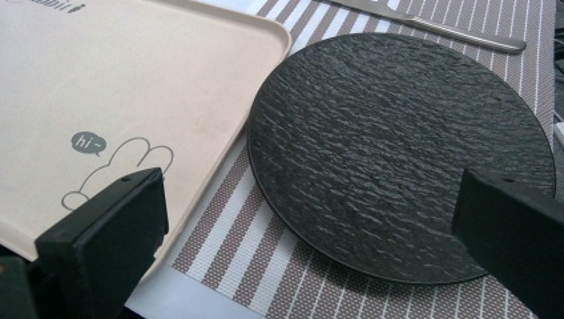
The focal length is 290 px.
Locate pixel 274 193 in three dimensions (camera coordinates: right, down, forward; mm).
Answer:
(-4, 22, 186)

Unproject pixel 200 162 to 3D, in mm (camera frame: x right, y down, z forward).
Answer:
(-62, 3, 222)

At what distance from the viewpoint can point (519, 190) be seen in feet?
0.239

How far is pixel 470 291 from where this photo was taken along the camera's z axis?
17.7 centimetres

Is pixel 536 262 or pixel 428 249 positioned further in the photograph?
pixel 428 249

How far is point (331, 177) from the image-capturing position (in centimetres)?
19.8

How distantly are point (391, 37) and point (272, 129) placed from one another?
5.58 inches

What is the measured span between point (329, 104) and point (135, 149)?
6.23 inches

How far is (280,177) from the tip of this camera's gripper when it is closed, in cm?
8.2

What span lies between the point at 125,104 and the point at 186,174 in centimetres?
9.5

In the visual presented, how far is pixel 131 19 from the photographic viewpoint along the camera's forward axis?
0.309 metres

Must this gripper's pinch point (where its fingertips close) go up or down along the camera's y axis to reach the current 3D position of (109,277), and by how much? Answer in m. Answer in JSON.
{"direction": "down", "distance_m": 0.019}

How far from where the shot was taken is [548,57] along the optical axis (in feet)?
0.897

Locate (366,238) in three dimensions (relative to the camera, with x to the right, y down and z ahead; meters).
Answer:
(0.051, 0.048, 0.175)

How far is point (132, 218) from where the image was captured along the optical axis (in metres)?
0.071

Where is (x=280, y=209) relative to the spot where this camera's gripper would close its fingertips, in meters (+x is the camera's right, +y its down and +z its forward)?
(-0.010, 0.025, 0.068)

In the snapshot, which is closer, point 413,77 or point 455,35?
point 413,77

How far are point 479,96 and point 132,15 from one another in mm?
346

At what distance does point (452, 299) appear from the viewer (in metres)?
0.175

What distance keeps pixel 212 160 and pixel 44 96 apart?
0.173 metres

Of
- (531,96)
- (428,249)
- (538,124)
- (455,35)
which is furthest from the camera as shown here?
(455,35)

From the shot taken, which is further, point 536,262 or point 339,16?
point 339,16

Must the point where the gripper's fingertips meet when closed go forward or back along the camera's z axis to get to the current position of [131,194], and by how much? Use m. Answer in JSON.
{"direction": "back", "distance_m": 0.040}

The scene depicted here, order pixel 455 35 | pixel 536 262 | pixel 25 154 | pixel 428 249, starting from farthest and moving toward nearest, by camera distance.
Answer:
pixel 455 35 → pixel 25 154 → pixel 428 249 → pixel 536 262

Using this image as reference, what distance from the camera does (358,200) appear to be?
7.51 inches

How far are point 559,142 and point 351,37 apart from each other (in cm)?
18.8

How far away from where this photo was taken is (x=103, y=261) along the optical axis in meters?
0.060
